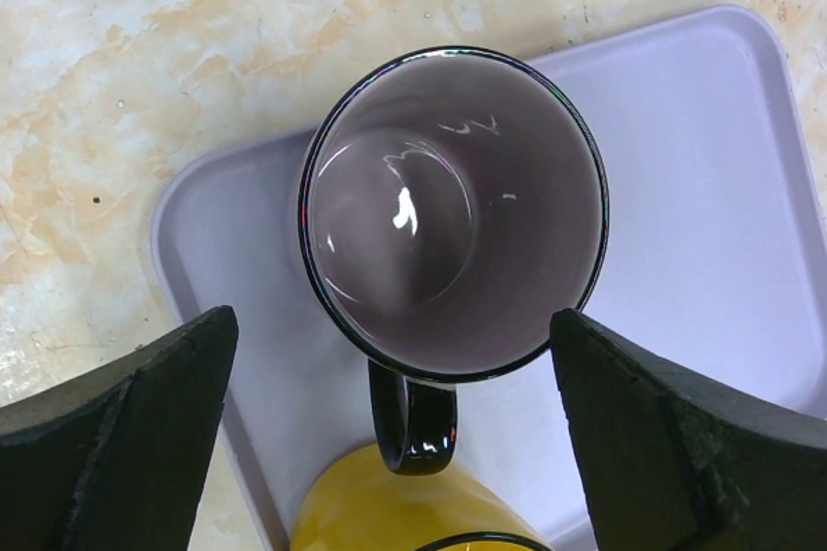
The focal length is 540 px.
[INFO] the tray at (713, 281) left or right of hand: right
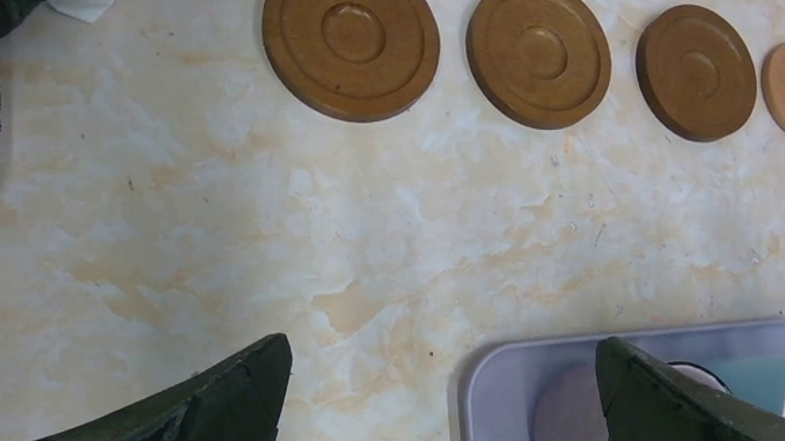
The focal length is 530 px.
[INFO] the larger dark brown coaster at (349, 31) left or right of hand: left
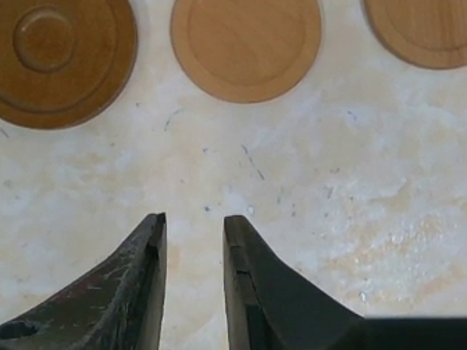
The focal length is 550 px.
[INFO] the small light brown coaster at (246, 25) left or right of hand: right
